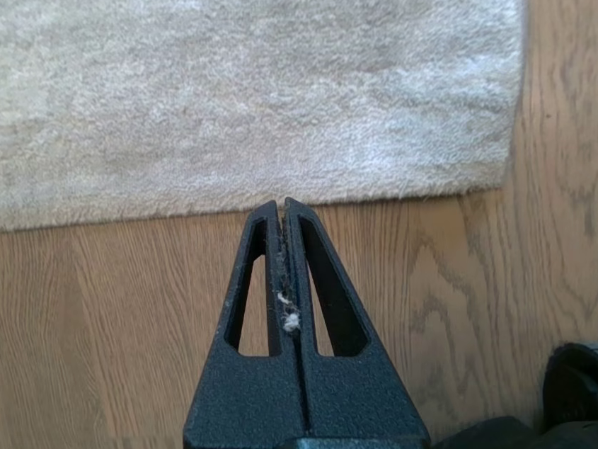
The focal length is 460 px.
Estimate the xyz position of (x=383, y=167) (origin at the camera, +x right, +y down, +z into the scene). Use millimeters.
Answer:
(83, -57, 483)

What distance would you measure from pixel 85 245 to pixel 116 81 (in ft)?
0.610

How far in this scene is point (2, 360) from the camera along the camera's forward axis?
1.727 ft

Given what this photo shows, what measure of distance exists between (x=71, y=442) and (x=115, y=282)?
0.756ft

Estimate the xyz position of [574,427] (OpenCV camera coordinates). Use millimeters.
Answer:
(210, 157, 377)

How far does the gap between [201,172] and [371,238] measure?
0.200 m

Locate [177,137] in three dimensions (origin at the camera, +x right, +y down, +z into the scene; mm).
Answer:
(-129, -92, 480)

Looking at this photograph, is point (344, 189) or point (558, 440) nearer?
point (558, 440)

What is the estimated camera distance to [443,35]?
47.7 cm

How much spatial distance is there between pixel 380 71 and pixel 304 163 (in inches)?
4.62

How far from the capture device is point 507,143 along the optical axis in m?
0.497

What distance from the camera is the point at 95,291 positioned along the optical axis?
51.6 cm

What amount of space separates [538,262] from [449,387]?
17.3cm

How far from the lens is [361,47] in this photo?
1.560ft

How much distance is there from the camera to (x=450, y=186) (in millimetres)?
484

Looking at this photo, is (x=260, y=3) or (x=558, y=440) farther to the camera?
(x=260, y=3)

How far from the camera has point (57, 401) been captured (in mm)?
540

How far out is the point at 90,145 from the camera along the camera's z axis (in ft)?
1.559

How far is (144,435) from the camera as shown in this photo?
55.3 cm

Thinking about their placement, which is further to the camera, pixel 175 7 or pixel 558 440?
pixel 175 7

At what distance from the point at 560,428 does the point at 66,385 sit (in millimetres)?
518
